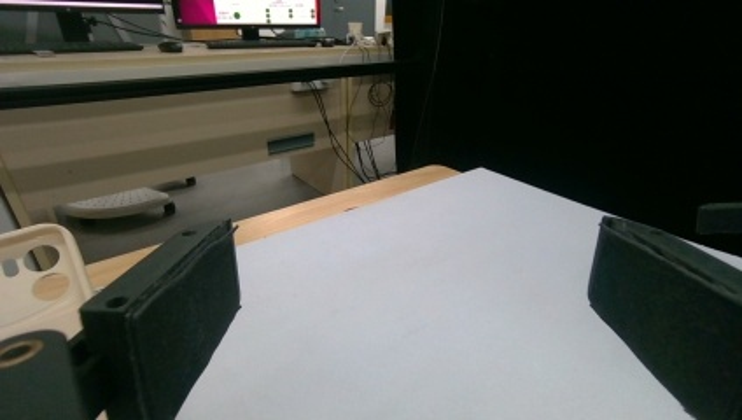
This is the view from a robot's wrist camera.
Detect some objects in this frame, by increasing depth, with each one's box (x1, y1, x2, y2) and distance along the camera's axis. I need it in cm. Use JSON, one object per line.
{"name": "beige plastic holder", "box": [0, 224, 93, 340], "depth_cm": 24.3}
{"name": "white paper sheet", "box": [178, 170, 690, 420], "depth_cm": 36.0}
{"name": "black computer mouse", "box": [158, 40, 184, 52], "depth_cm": 129.9}
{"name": "black keyboard", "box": [0, 40, 144, 56], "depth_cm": 131.4}
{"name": "black keyboard", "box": [205, 38, 317, 49], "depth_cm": 158.5}
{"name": "grey footrest", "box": [63, 187, 175, 219], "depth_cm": 170.5}

